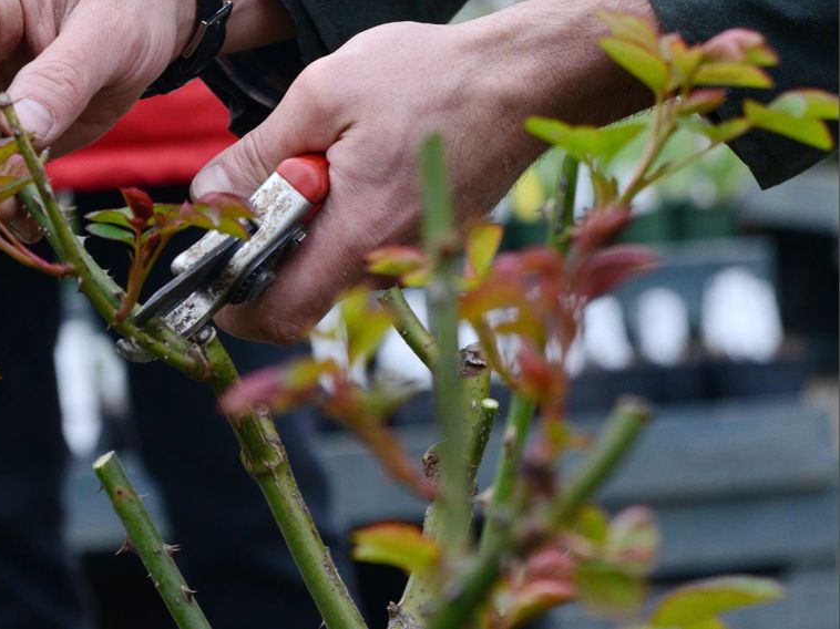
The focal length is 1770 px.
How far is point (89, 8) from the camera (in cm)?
73.9
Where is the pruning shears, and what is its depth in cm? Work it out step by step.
Location: (234, 256)
Opposite edges: (125, 358), (327, 167)
Size in pixels = √((327 − 125)² + (358 − 167)²) = 278 px
Real size ≈ 11.1 cm
Distance from the camera = focal length × real size / size in pixels = 1770 × 11.1 / 278 = 70.7 cm
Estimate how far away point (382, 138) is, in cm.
71.9
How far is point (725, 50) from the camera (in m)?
0.51
